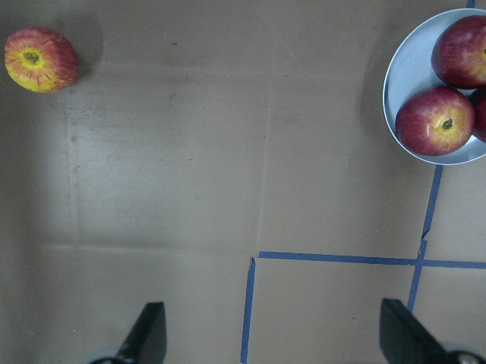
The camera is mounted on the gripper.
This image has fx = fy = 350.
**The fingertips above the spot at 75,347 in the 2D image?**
yes

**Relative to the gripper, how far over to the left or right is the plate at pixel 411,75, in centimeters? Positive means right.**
18.8

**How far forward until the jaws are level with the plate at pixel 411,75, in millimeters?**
287

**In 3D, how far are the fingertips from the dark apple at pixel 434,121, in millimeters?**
319

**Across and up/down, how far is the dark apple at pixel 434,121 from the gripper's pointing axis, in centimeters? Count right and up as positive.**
(19.2, 10.1)

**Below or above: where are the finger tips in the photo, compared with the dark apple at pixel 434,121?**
below

